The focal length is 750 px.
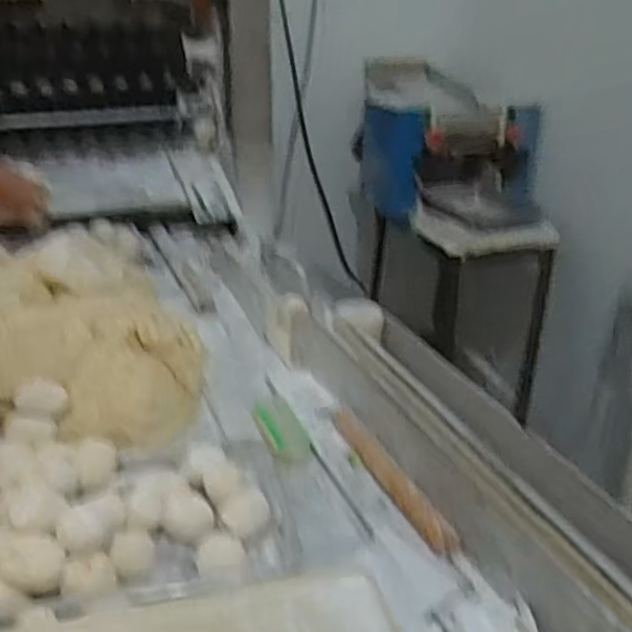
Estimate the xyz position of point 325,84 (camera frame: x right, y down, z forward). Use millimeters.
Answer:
(30, -714, 2309)

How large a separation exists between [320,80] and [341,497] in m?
1.65

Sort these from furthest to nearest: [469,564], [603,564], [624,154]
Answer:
[624,154], [469,564], [603,564]

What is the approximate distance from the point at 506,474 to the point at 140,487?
42.2cm

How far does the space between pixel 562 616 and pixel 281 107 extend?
5.969 ft

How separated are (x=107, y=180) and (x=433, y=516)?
1.26m

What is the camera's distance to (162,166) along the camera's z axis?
188.3 centimetres

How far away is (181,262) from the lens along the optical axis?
1708 millimetres

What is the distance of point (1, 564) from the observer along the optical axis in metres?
0.76

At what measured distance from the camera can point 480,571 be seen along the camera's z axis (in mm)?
815

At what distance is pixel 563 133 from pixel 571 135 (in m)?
0.03

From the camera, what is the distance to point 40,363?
102.6 centimetres

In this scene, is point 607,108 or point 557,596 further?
point 607,108

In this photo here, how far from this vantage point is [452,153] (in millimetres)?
2157

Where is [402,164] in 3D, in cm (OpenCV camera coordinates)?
(23.0, -40.3, 200.2)

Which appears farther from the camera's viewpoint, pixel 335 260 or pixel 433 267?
pixel 335 260

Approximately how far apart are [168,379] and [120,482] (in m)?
0.19

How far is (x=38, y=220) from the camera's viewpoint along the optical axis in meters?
1.50

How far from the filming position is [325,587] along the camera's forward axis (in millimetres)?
672

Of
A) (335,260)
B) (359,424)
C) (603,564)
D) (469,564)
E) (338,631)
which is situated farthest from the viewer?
(335,260)

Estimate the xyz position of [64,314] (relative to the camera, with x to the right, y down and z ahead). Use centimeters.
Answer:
(-37.1, -0.2, 109.9)

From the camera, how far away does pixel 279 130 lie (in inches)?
90.35
